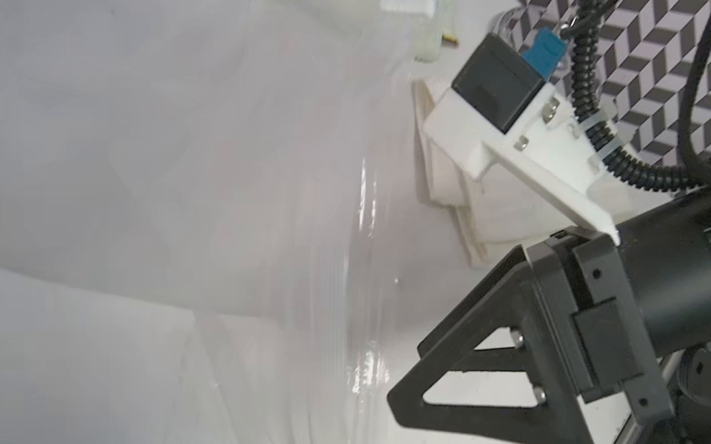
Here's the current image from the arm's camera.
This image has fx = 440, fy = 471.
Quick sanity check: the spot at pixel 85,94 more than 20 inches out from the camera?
no
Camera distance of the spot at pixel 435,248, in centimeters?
36 centimeters
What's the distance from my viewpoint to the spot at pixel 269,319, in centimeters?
29 centimeters
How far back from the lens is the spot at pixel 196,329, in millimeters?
269 millimeters
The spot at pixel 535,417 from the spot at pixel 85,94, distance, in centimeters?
32 centimeters
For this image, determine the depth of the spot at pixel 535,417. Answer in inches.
6 inches
